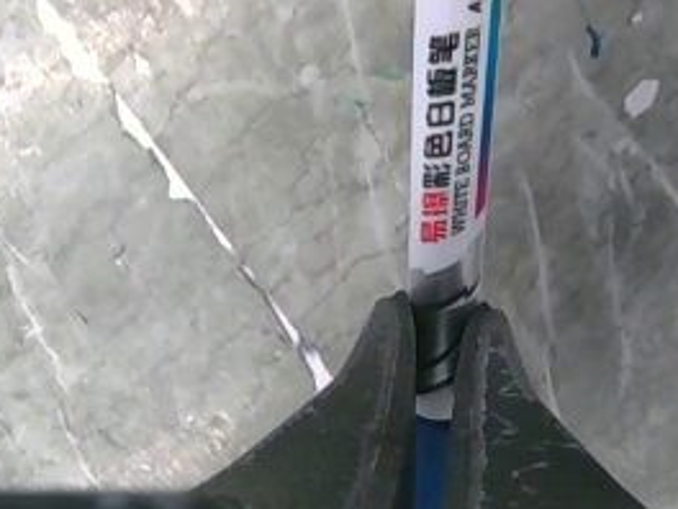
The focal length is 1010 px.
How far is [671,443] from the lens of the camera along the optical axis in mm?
208

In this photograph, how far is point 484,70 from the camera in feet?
0.392

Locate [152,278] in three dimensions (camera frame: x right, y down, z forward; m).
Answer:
(-0.036, 0.005, 0.207)

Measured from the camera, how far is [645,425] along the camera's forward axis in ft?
0.681

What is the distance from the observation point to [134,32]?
0.196 metres

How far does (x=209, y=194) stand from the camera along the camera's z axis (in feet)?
0.662

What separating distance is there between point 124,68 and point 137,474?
8.2 centimetres

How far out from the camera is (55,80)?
0.199 metres

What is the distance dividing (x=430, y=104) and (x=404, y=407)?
0.039 metres

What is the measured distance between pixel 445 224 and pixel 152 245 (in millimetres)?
89

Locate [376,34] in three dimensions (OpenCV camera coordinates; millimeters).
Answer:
(7, -42, 193)

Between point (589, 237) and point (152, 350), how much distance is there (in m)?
0.091

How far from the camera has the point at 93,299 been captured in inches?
8.20

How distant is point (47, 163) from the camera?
0.203 metres

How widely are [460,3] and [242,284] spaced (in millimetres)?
103

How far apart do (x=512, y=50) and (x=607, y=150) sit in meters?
0.028

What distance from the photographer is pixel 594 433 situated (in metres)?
0.209

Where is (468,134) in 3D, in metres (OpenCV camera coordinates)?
(0.016, -0.015, 0.124)
